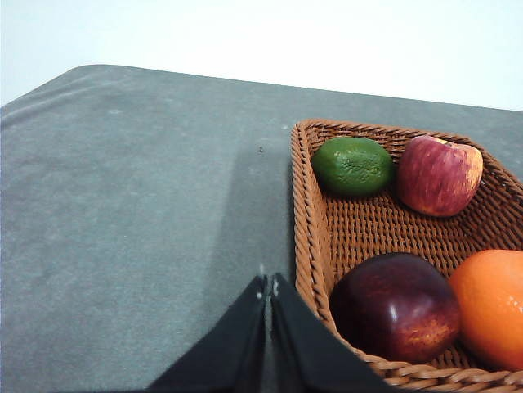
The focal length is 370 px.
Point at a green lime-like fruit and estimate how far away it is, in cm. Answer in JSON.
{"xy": [353, 166], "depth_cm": 34.1}
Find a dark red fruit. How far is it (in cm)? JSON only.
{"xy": [396, 305], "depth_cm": 19.0}
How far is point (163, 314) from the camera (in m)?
0.247
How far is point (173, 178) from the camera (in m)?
0.393
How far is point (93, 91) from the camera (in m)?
0.586
